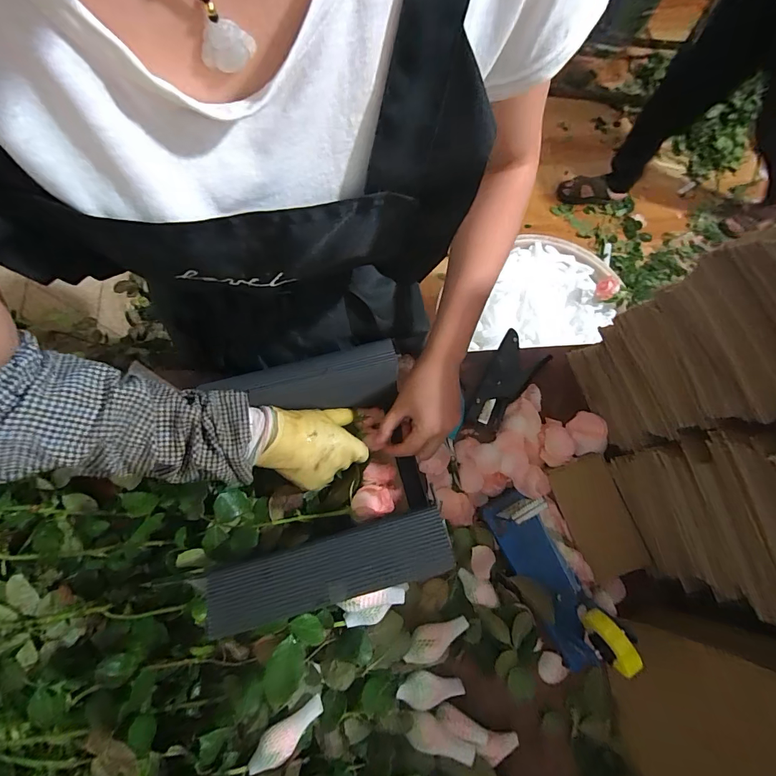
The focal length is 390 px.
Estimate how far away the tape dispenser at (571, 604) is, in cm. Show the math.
Endpoints: (505, 490), (625, 678)
Real size ≈ 24.6 cm
Apparent size = √((625 - 505)² + (678 - 490)²) = 223 px
Depth = focal length × real size / apparent size = 390 × 24.6 / 223 = 43.0 cm
